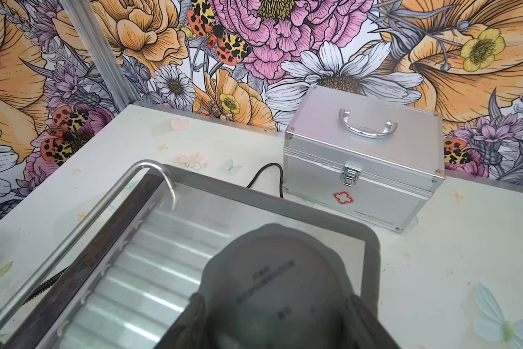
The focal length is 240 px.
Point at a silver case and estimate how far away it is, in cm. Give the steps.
Location: (396, 163)
Edges: (287, 127), (441, 182)
Apparent span = sqrt((441 - 287)^2 + (182 - 127)^2) = 164 px
True span ≈ 25.5 cm
Depth = focal length * true span / apparent span = 240 * 25.5 / 164 = 37.3 cm
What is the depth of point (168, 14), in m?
0.533
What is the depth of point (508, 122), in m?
0.478
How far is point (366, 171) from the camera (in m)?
0.405
